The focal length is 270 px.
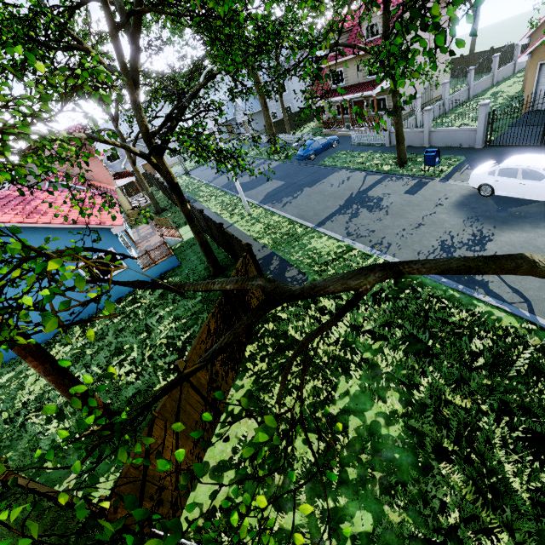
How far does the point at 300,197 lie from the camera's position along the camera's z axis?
1970cm

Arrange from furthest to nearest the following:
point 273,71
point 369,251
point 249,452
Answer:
point 273,71 → point 369,251 → point 249,452

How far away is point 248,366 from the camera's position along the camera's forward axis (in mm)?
9227

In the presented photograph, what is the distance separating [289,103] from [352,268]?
4074cm

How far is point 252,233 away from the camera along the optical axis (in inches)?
685

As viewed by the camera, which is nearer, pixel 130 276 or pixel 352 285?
pixel 352 285

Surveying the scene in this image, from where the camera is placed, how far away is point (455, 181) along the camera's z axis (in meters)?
14.7

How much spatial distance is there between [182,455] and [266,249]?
1320 centimetres

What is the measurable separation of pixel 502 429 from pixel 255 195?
21053 millimetres

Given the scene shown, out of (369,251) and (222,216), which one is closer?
(369,251)

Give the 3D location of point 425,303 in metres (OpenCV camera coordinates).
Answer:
(5.08, 1.03, 9.06)

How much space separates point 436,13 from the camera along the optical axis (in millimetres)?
3055

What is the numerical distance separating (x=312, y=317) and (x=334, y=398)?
327 centimetres

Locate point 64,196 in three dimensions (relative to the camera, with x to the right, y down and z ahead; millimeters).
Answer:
(-13896, -5087, 18188)

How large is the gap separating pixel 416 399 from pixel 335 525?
334cm

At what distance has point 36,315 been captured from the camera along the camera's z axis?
559 inches

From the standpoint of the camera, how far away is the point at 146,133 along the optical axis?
1072 centimetres

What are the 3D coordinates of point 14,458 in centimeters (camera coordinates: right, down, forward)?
(-869, 628, 920)

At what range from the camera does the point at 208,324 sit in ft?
26.3

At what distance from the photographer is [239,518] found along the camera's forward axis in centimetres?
608

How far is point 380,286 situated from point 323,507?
716 cm

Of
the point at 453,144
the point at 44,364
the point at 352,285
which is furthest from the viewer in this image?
the point at 453,144

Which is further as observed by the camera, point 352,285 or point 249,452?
point 352,285
